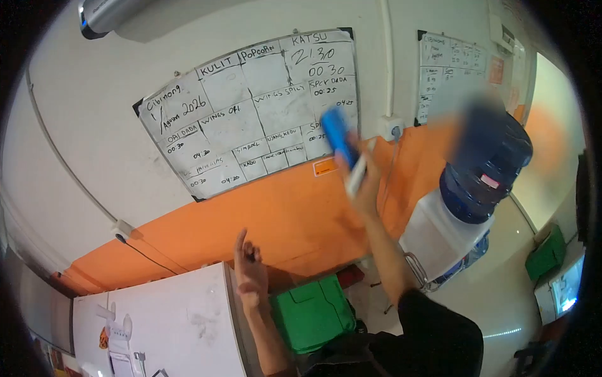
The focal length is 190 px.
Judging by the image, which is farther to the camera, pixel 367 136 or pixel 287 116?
pixel 367 136

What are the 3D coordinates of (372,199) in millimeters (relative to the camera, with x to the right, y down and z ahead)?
(132, 19, 343)

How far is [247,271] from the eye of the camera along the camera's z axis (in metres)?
0.341

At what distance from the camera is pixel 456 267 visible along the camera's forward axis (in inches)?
28.35

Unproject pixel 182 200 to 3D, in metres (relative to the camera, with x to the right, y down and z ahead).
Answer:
(-0.399, 0.036, 0.568)

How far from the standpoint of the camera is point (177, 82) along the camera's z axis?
343mm

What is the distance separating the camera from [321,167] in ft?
2.224

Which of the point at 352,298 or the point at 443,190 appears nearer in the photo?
the point at 443,190

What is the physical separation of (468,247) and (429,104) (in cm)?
59.2

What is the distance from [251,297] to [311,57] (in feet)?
1.799

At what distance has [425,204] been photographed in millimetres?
643

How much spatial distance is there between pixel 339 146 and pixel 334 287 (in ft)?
2.758

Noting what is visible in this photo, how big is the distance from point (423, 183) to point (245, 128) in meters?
0.981

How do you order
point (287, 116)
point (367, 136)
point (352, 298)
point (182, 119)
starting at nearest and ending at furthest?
point (182, 119)
point (287, 116)
point (367, 136)
point (352, 298)

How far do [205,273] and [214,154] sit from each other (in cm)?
58.4

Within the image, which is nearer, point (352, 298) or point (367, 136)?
point (367, 136)

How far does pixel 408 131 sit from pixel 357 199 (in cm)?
54.4

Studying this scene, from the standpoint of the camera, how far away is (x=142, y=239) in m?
0.626

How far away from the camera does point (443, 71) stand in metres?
0.490

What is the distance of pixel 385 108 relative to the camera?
22.25 inches

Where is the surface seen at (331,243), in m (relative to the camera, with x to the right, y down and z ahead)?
(0.184, 0.327, 1.122)

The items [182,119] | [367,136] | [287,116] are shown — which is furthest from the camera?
[367,136]

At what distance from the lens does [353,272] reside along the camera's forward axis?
1.518m
